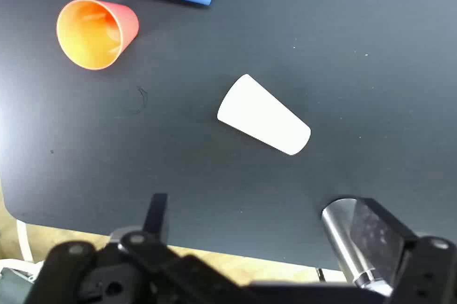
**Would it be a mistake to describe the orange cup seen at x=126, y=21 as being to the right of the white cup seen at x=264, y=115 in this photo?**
Yes

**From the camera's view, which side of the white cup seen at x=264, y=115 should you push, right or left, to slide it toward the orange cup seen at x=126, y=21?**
Right

